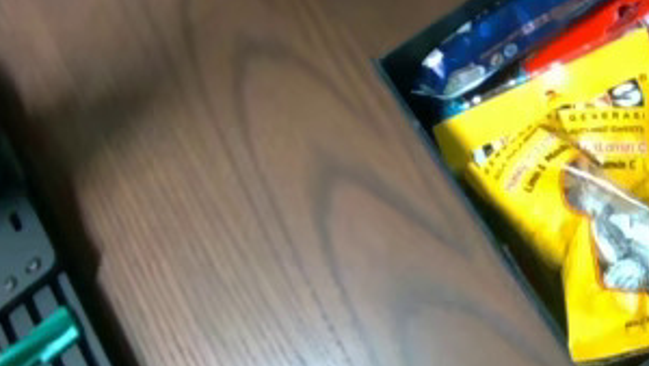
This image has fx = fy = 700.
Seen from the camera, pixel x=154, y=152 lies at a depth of 49.3 centimetres.
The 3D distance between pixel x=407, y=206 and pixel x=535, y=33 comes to 12.3 centimetres.
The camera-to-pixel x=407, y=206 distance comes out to 41.3 centimetres.
